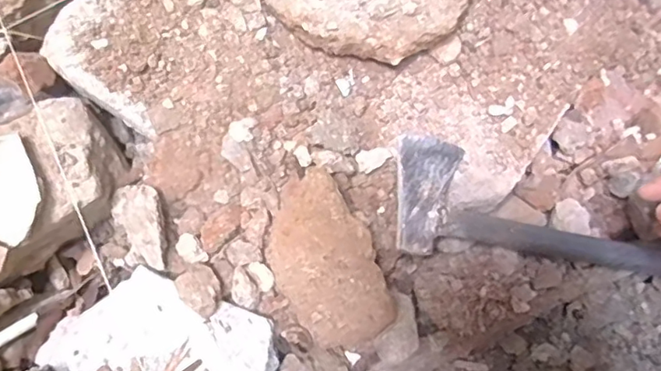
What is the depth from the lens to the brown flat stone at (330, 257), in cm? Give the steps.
Edge pixels: (286, 184), (381, 333)
True span parallel to the image plane ≈ 14.0 cm
Span in the image = √((381 − 286)² + (333 − 184)²) = 177 px
Focal length ≈ 540 px
Distance from the camera = focal length × true span ÷ span in the image = 540 × 14.0 ÷ 177 = 42.7 cm
